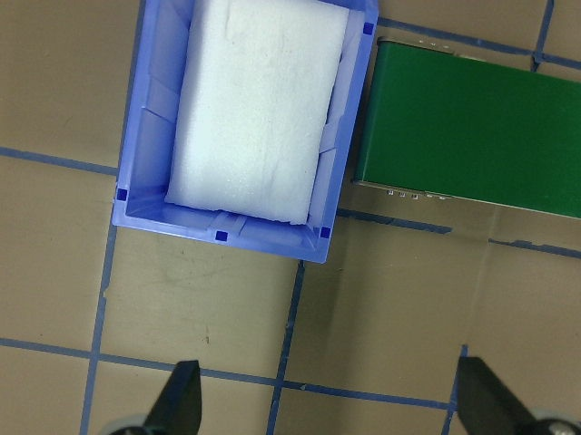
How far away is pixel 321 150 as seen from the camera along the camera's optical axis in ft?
1.55

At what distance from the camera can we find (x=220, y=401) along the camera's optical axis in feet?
1.82

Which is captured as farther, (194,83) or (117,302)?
(117,302)

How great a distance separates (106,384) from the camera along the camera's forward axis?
544 millimetres

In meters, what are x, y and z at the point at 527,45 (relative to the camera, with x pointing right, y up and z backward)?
(0.295, 0.218, -0.526)

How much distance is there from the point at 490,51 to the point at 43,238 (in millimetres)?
601

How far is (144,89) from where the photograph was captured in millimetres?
373

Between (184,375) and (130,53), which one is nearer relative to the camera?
(184,375)

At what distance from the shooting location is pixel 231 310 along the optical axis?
0.54 m

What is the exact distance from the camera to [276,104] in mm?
484

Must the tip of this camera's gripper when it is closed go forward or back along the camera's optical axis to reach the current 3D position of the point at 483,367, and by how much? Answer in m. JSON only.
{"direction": "back", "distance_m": 0.025}

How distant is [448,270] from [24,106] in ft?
1.85

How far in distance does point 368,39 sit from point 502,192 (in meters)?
0.23

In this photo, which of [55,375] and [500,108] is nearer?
[500,108]

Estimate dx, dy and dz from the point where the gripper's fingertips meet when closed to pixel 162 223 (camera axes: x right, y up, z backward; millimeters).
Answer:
(-132, 54, -227)

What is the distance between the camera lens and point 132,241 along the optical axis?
0.52 metres

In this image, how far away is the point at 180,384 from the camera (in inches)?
5.00

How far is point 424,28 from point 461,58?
0.297ft

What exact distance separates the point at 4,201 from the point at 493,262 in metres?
0.62

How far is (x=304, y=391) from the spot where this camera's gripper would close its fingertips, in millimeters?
437

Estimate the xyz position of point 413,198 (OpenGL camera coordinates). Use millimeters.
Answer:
(139, 24, -486)

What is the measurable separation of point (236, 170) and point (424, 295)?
295mm

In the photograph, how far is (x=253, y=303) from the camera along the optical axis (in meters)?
0.54

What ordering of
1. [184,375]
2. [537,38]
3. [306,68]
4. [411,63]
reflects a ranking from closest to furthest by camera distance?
[184,375] → [411,63] → [306,68] → [537,38]

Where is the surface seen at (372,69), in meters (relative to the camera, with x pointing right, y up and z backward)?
(0.093, 0.176, -0.493)

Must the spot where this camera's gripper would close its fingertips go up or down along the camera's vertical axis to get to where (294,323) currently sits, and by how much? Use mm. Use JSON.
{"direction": "down", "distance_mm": 79}

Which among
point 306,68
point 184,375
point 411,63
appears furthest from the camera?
point 306,68
